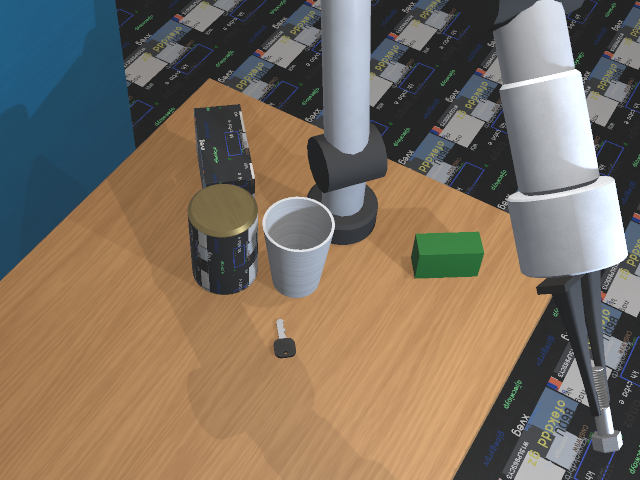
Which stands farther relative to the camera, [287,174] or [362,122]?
[287,174]

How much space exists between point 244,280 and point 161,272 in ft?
0.329

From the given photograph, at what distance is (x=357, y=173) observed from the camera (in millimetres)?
1051

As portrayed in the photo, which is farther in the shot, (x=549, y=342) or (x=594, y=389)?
(x=549, y=342)

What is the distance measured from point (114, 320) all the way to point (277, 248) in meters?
0.200

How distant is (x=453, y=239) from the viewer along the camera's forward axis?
1.089 m

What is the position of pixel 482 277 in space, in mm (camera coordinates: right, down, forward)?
(187, 43, 1112)

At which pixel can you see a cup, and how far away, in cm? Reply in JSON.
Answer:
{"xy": [297, 233], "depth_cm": 107.9}

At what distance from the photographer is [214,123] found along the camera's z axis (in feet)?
3.750

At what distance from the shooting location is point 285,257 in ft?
3.317

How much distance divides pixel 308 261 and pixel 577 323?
403mm

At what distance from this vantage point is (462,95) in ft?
7.254

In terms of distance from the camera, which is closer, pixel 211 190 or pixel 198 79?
pixel 211 190

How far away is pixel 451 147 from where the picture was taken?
2103 millimetres

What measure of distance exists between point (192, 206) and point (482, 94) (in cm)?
134.1

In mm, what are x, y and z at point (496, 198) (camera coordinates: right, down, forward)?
(368, -87, 2014)

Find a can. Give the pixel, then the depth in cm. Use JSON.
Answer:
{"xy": [223, 238], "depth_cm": 99.5}

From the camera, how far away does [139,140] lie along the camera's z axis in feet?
6.784

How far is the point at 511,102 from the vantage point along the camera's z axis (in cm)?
65.7
